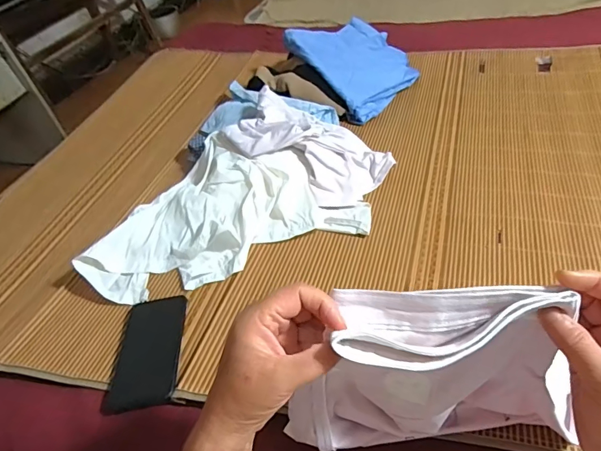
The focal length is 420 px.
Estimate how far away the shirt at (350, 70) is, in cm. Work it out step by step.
Edge pixels: (287, 29), (367, 121)
Actual span across the view ≈ 29.3 cm
Span in the image = √((367 - 287)² + (121 - 29)²) = 122 px
Depth = focal length × actual span / span in the image = 420 × 29.3 / 122 = 100.9 cm
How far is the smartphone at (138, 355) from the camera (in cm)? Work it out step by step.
Edge pixels: (167, 297), (134, 410)
Actual span across the view ≈ 15.4 cm
Span in the image = √((167 - 134)² + (410 - 297)²) = 118 px
Depth = focal length × actual span / span in the image = 420 × 15.4 / 118 = 54.8 cm
